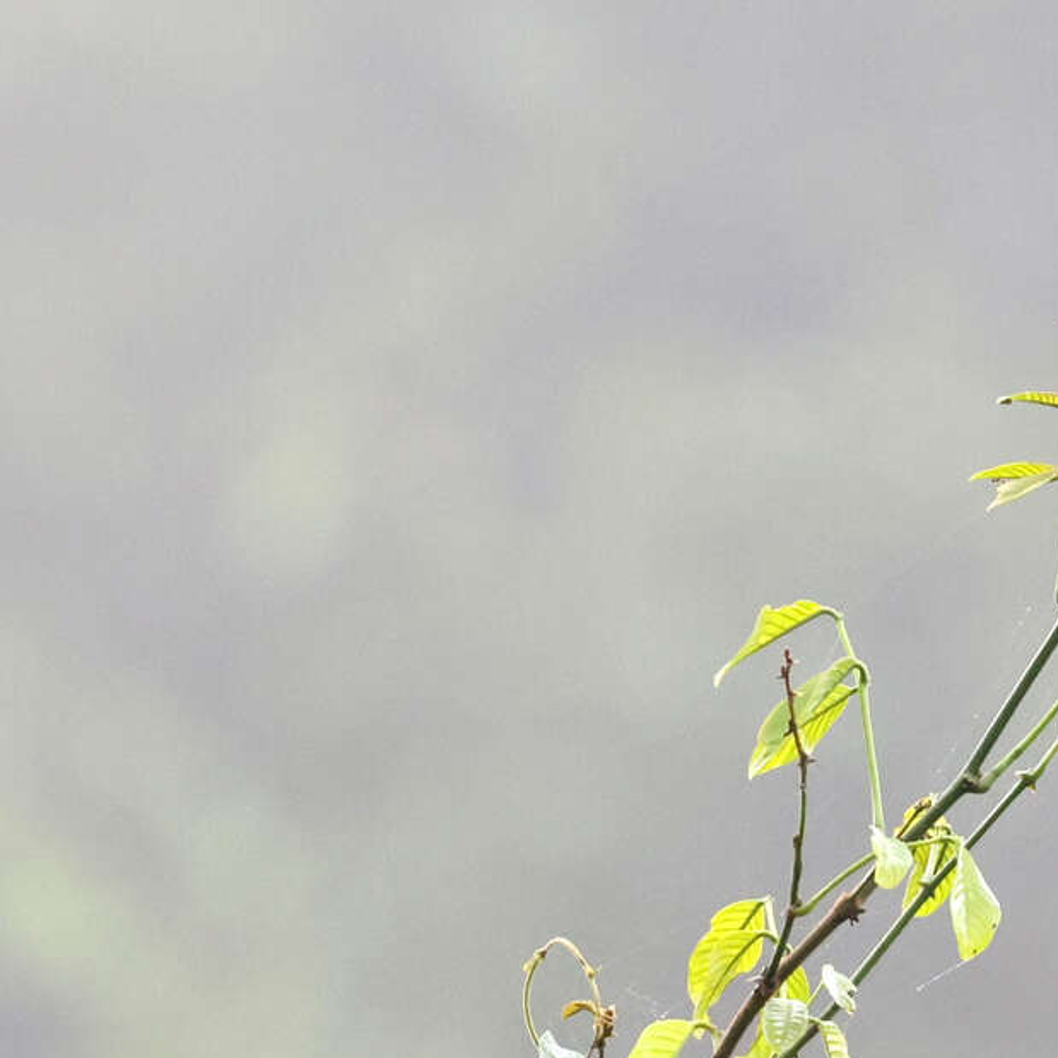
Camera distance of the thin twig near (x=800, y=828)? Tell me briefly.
The thin twig near (x=800, y=828) appears at a camera distance of 100 cm.
